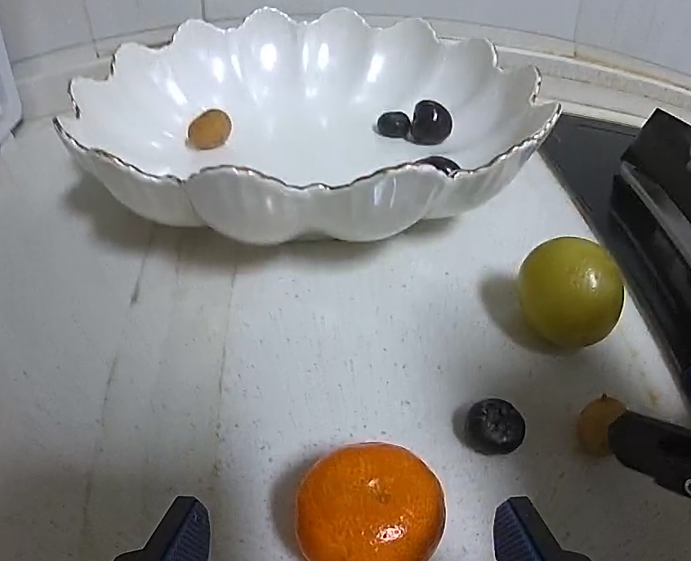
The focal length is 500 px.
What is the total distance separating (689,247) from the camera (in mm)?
262

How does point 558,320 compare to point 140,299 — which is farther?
point 140,299

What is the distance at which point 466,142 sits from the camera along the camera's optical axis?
0.31m

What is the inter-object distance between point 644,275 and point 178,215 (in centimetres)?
24.4

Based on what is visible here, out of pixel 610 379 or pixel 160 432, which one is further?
pixel 610 379

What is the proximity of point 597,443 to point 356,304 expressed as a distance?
11.9 centimetres

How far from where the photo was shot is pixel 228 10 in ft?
1.26

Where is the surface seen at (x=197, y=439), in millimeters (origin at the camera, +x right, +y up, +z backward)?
(-55, -58, -173)

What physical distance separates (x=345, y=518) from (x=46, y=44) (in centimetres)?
47.5

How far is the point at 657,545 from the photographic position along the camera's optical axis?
0.466ft

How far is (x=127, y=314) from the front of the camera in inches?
8.63

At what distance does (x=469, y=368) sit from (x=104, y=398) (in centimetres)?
15.1

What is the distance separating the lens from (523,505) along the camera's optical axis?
10.0 centimetres

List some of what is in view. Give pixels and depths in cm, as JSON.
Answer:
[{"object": "dark berry", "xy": [494, 425], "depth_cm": 16.7}, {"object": "small brown fruit", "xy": [596, 424], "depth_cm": 16.4}, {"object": "green round fruit", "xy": [572, 291], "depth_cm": 18.6}, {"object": "mandarin", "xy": [370, 515], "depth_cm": 12.2}, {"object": "white scalloped bowl", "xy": [276, 211], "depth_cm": 19.2}]

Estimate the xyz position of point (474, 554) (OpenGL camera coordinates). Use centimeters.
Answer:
(4.3, -8.9, -14.4)

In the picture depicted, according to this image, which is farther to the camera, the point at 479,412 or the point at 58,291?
the point at 58,291

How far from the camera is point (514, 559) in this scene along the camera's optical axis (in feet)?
0.31

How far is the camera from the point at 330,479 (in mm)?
130
